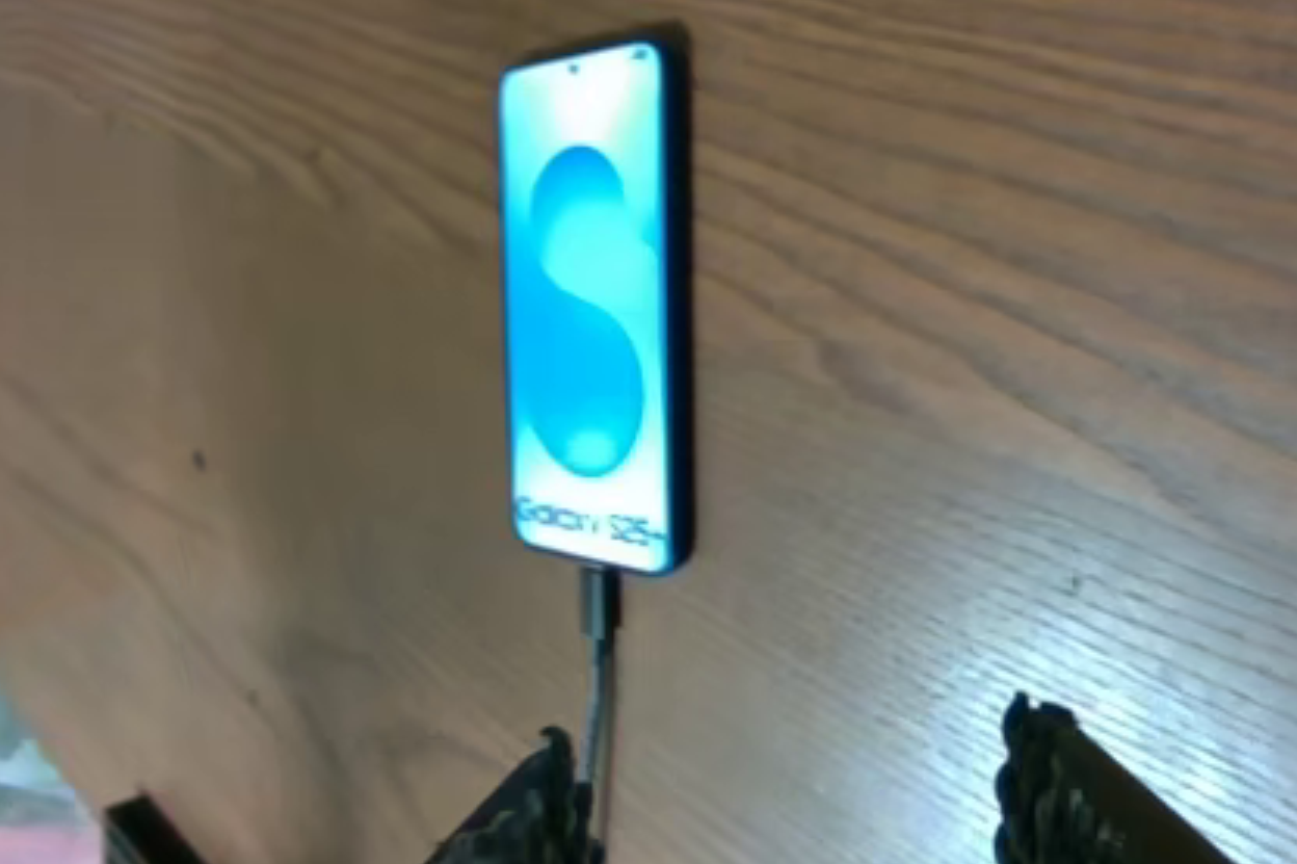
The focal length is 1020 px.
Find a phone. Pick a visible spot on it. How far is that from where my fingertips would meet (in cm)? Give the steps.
Where the fingertips would meet: pixel (762, 819), depth ≈ 9.5 cm
Phone: pixel (590, 98), depth ≈ 30.0 cm
Ahead = object depth - fingertip depth = 30.0 - 9.5 = 20.5 cm
Right of the fingertips ≈ -5.1 cm
Down from the fingertips ≈ -13.8 cm
Total distance = √(ahead² + right² + down²) = √(20.5² + (-5.1)² + (-13.8)²) = 25.2 cm
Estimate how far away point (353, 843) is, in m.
0.45
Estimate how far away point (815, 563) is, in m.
0.28
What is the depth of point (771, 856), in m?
0.30
